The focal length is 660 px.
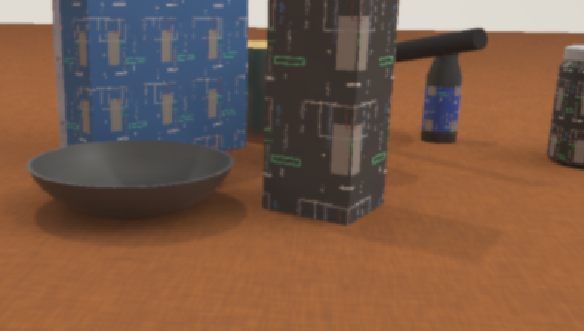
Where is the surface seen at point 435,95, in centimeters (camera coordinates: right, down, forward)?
(17.3, -8.5, 83.4)

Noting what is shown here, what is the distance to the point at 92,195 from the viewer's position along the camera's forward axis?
459 mm

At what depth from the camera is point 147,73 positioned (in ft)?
2.158

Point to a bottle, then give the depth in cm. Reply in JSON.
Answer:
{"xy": [442, 100], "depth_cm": 83.1}

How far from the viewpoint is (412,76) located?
1662mm

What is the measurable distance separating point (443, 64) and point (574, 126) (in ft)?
0.566

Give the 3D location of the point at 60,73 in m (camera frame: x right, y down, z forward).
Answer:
(-0.261, -0.104, 0.724)

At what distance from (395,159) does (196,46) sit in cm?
25.1

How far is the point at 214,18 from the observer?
0.713 m

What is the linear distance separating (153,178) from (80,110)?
0.356 feet

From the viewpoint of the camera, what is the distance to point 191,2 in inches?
26.99

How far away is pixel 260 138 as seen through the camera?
0.802 m

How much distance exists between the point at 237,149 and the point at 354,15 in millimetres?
327

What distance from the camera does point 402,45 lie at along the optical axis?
0.719 metres

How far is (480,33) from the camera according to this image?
2.153ft

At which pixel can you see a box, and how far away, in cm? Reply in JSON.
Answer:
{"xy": [329, 80], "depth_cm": 49.9}
